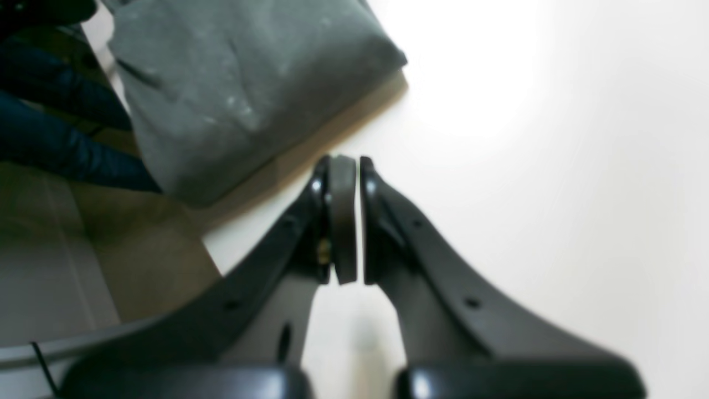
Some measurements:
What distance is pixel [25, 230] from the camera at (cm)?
111.2 cm.
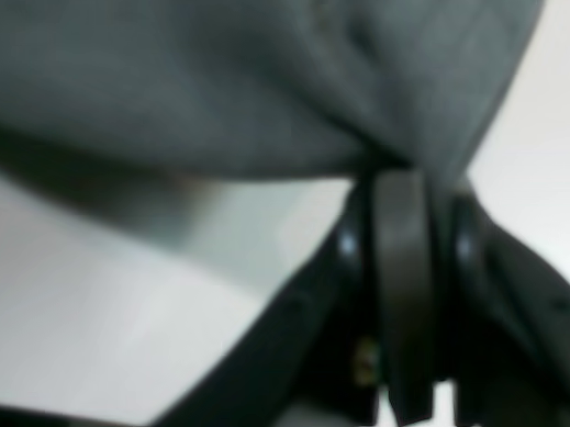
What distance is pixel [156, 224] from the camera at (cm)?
16.9 cm.
